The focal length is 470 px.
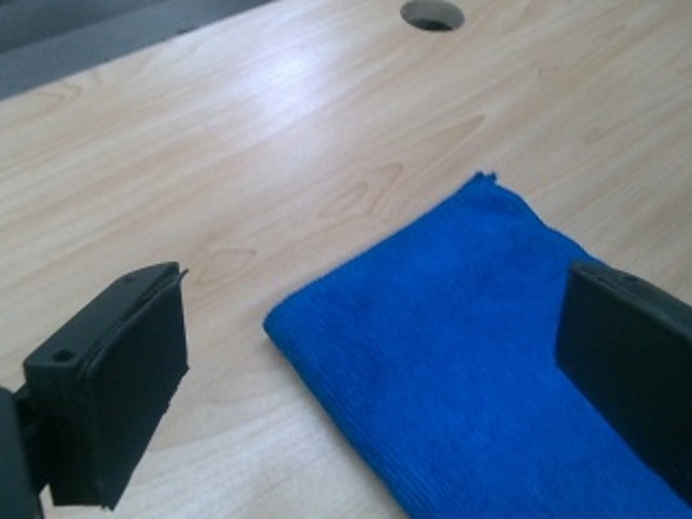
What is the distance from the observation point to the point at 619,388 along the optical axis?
3.16 inches

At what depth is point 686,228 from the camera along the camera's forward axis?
0.259 meters

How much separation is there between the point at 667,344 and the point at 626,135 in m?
0.275

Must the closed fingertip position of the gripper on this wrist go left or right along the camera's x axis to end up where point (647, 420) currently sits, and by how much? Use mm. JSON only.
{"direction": "right", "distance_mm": 43}

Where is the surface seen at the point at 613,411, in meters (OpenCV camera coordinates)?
(0.045, 0.026, 0.082)

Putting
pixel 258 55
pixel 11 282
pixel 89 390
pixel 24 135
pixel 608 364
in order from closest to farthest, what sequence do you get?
pixel 89 390 < pixel 608 364 < pixel 11 282 < pixel 24 135 < pixel 258 55

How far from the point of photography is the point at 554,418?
19.2 cm

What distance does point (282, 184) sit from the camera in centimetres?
25.4

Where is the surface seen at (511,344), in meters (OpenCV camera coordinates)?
(0.072, 0.037, 0.209)

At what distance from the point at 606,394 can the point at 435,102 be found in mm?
252

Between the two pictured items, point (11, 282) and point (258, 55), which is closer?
point (11, 282)

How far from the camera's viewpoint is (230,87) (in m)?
0.296

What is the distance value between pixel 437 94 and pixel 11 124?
0.261m

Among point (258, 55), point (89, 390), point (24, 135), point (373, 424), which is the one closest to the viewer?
point (89, 390)

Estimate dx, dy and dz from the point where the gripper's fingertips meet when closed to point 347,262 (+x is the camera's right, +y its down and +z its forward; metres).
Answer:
(-0.003, -0.006, 0.097)

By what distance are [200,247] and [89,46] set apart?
1.332 m

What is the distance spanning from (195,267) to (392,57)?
0.208m

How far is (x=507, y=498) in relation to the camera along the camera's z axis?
17.4 cm

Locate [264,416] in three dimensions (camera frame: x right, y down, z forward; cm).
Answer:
(-3.2, 6.2, 18.5)

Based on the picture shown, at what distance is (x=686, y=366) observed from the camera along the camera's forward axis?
0.222 feet

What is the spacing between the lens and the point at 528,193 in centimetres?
26.4

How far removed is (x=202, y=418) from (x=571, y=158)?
247 mm

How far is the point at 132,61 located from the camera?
12.02 inches

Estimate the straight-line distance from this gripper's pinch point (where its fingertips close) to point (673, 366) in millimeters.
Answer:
63

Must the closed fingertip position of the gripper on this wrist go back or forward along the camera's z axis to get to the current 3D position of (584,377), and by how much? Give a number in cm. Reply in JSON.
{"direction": "back", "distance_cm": 2.5}

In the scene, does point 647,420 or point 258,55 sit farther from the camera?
point 258,55

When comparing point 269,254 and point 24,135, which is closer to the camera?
point 269,254
